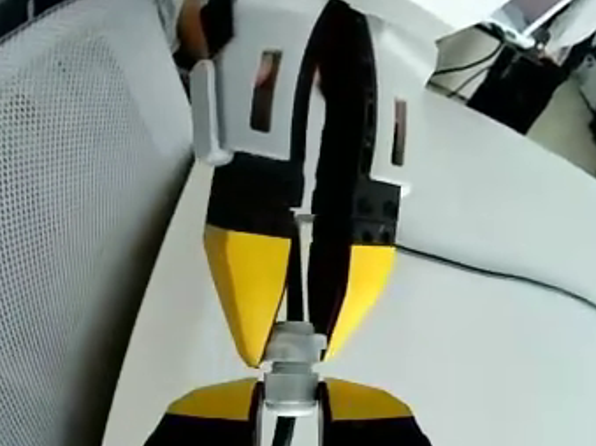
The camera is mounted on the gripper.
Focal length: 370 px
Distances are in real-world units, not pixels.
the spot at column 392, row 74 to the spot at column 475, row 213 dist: 31.9 cm
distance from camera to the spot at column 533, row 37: 37.9 cm
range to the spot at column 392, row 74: 12.4 cm
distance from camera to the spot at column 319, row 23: 10.6 cm
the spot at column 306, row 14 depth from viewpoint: 10.2 cm
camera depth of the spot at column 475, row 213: 39.1 cm
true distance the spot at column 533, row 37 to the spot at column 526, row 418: 45.6 cm
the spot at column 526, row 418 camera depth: 27.8 cm
